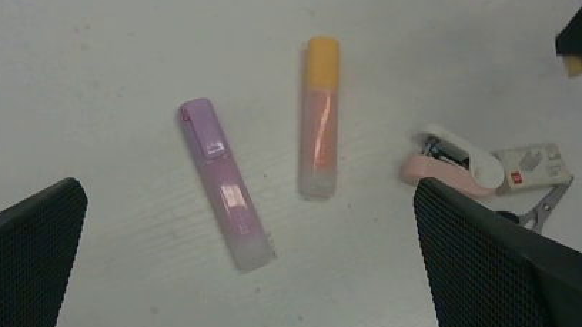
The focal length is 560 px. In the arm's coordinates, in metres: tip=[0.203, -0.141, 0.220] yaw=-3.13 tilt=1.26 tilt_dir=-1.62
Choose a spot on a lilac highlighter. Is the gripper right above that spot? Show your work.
Lilac highlighter: pixel (227, 192)
Going straight down, the gripper lands at: (196, 301)
Error right in the image ≈ 0.017 m
Error up in the image ≈ 0.068 m
Image right, in the arm's axes = (cos(yaw), sin(yaw)) = (cos(-3.13), sin(-3.13)) = (-1.000, -0.012)
Image up, in the arm's axes = (-sin(yaw), cos(yaw)) = (0.012, -1.000)
Move = error right · image right + error up · image up = 0.017 · (-1.000, -0.012) + 0.068 · (0.012, -1.000) = (-0.016, -0.068) m
Goal = tip + move = (0.203, -0.141) + (-0.016, -0.068) = (0.187, -0.209) m
Length of the move = √((-0.016)² + (-0.068)²) = 0.070 m
Lined up (within 0.02 m)? 0.070 ≥ 0.02, so no
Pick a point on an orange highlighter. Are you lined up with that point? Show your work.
Orange highlighter: pixel (323, 62)
Going straight down, the gripper lands at: (196, 301)
Error right in the image ≈ 0.082 m
Error up in the image ≈ 0.164 m
Image right, in the arm's axes = (cos(yaw), sin(yaw)) = (cos(-3.13), sin(-3.13)) = (-1.000, -0.012)
Image up, in the arm's axes = (-sin(yaw), cos(yaw)) = (0.012, -1.000)
Move = error right · image right + error up · image up = 0.082 · (-1.000, -0.012) + 0.164 · (0.012, -1.000) = (-0.080, -0.165) m
Goal = tip + move = (0.203, -0.141) + (-0.080, -0.165) = (0.123, -0.306) m
Length of the move = √((-0.080)² + (-0.165)²) = 0.183 m
Lined up (within 0.02 m)? 0.183 ≥ 0.02, so no
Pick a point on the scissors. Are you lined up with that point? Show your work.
Scissors: pixel (538, 216)
Going straight down, the gripper lands at: (196, 301)
Error right in the image ≈ 0.248 m
Error up in the image ≈ 0.062 m
Image right, in the arm's axes = (cos(yaw), sin(yaw)) = (cos(-3.13), sin(-3.13)) = (-1.000, -0.012)
Image up, in the arm's axes = (-sin(yaw), cos(yaw)) = (0.012, -1.000)
Move = error right · image right + error up · image up = 0.248 · (-1.000, -0.012) + 0.062 · (0.012, -1.000) = (-0.247, -0.065) m
Goal = tip + move = (0.203, -0.141) + (-0.247, -0.065) = (-0.044, -0.206) m
Length of the move = √((-0.247)² + (-0.065)²) = 0.255 m
Lined up (within 0.02 m)? 0.255 ≥ 0.02, so no
